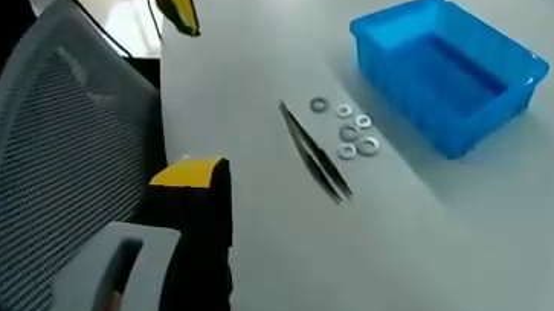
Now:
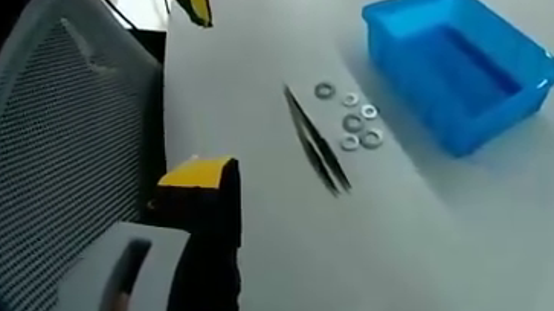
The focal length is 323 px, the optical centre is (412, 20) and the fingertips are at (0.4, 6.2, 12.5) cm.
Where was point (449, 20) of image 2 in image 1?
[434, 29]
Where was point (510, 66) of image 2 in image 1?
[496, 68]
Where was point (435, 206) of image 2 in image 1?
[433, 208]
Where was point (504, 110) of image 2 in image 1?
[492, 110]
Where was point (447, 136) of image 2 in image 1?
[440, 139]
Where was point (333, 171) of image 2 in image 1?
[334, 180]
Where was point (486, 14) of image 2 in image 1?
[469, 21]
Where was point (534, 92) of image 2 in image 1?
[521, 90]
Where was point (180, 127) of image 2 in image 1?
[179, 147]
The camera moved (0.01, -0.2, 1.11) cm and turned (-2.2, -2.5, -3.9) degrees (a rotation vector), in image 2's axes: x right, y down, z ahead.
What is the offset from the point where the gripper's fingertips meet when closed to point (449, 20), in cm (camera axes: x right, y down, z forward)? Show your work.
Match in image 1: (434, 29)
Lens distortion: small
Corrected for the turn = (434, 29) rotated by (2.2, 2.5, 3.9) degrees = (448, 19)
Disparity in x = 448 − 449 = -1 px, too small to triangulate
Estimated depth ≈ 37.5 cm
Right of the camera = (x − centre x) × depth / focal length = (449 − 412) × 37.5 / 323 = 4.3 cm
Down from the camera = (y − centre y) × depth / focal length = (20 − 20) × 37.5 / 323 = 0.0 cm
Offset = (right, down, depth) − fingertips = (4.3, 0.0, 37.5) − (0.4, 6.2, 12.5) = (3.9, -6.2, 25.0) cm
If I closed now, would that point be between the fingertips? no
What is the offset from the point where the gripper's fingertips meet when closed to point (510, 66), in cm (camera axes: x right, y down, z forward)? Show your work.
Match in image 1: (496, 68)
Lens distortion: small
Corrected for the turn = (496, 68) rotated by (2.2, 2.5, 3.9) degrees = (508, 62)
Disparity in y = 62 − 66 = -4 px, too small to triangulate
Estimated depth ≈ 31.1 cm
Right of the camera ≈ 9.8 cm
Down from the camera ≈ 4.6 cm
Offset = (right, down, depth) − fingertips = (9.8, 4.6, 31.1) − (0.4, 6.2, 12.5) = (9.4, -1.6, 18.6) cm
If I closed now, would that point be between the fingertips? no
